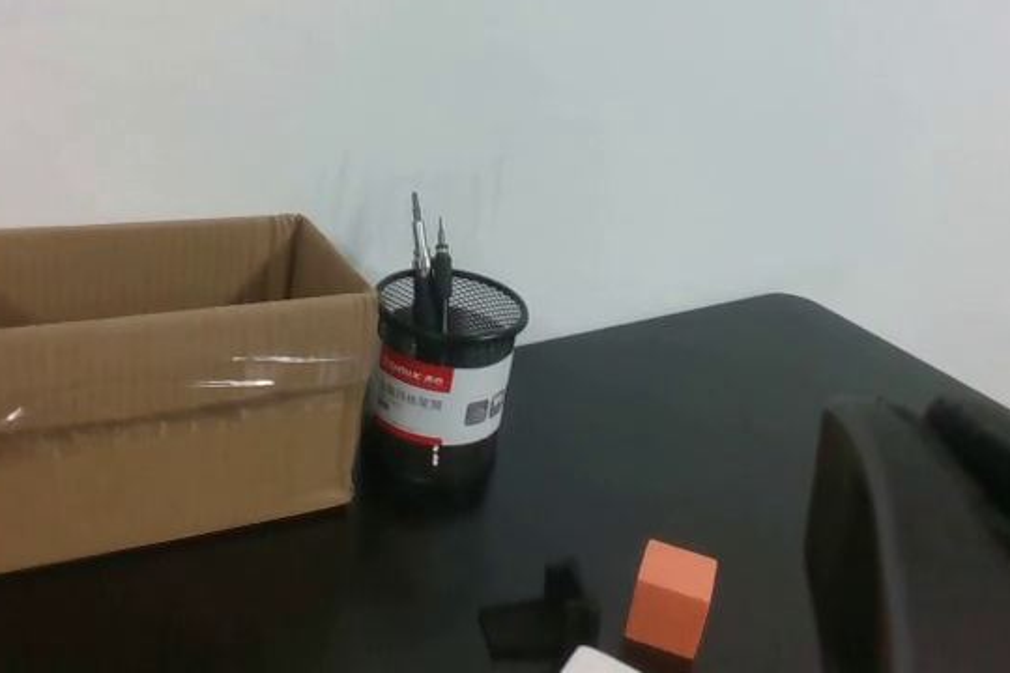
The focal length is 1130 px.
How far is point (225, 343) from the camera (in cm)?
55.9
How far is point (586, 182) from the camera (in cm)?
81.6
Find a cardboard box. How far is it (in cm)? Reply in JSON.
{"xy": [154, 382], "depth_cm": 54.9}
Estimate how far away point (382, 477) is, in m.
0.667
